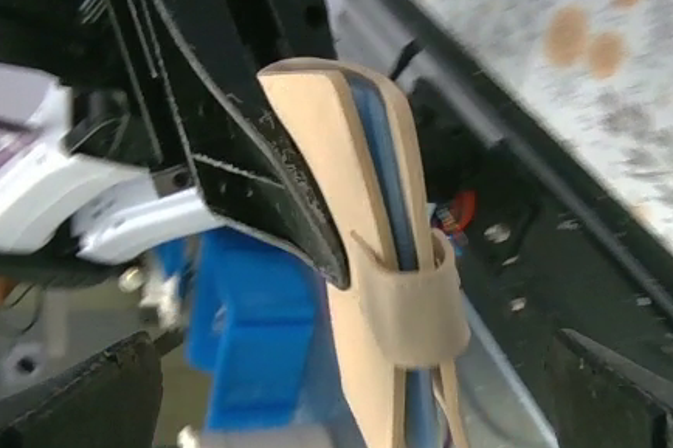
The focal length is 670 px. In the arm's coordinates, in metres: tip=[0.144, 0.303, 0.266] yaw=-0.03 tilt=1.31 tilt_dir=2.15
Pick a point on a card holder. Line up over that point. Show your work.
Card holder: at (376, 261)
Going straight down, the gripper lands at: (374, 335)
Offset right in the image ≈ 0.006 m
Offset up in the image ≈ 0.017 m
Image right, in the arm's axes = (cos(yaw), sin(yaw)) = (cos(-0.03), sin(-0.03)) = (1.000, -0.030)
Image up, in the arm's axes = (-sin(yaw), cos(yaw)) = (0.030, 1.000)
Move = offset right · image right + offset up · image up = 0.006 · (1.000, -0.030) + 0.017 · (0.030, 1.000) = (0.007, 0.017) m
New position = tip + move = (0.144, 0.303) + (0.007, 0.017) = (0.151, 0.320) m
Distance to move = √(0.007² + 0.017²) = 0.018 m
Lined up to begin with (within 0.02 m)? 0.018 < 0.02, so yes
